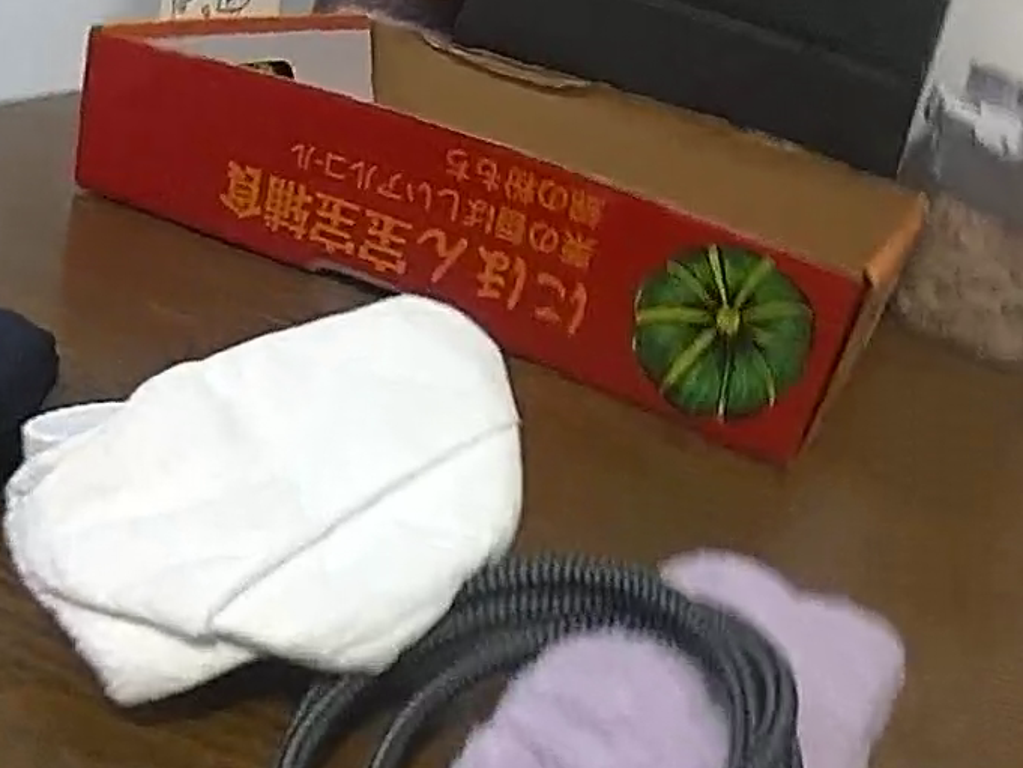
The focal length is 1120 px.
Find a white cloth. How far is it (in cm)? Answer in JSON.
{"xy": [298, 490], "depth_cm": 21.2}
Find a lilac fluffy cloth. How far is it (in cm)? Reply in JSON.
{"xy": [607, 741], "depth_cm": 17.0}
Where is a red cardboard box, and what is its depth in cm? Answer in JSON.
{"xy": [699, 266], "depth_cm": 34.9}
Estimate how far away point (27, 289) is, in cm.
34.9
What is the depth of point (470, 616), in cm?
20.6
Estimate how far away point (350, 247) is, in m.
0.398
